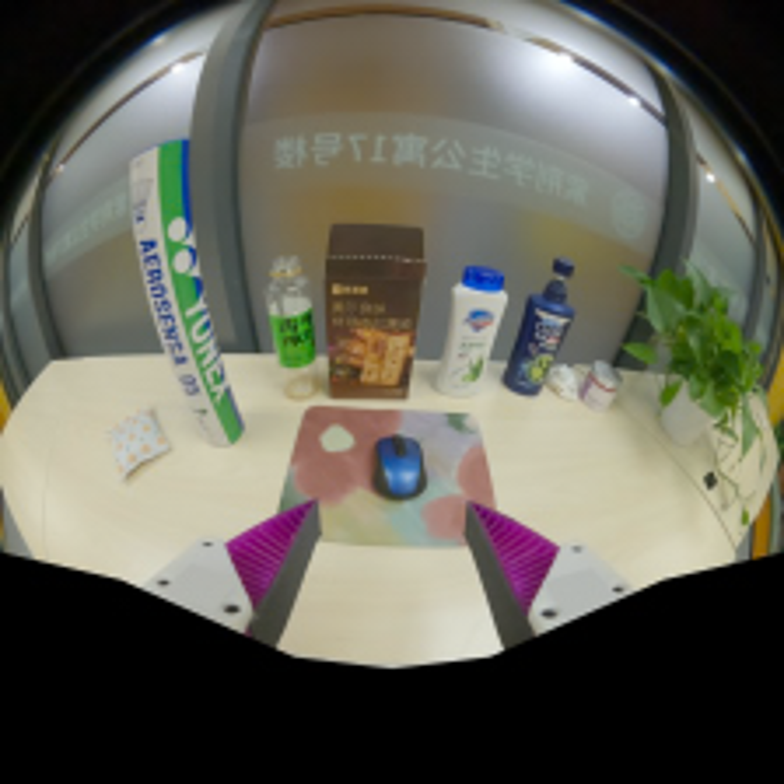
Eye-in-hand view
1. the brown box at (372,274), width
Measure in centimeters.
11.3
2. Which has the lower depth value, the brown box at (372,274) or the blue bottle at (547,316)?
brown box
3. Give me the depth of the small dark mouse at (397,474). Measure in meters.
0.328
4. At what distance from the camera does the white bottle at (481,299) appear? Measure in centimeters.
37.3
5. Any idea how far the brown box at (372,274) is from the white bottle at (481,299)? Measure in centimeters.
14.3
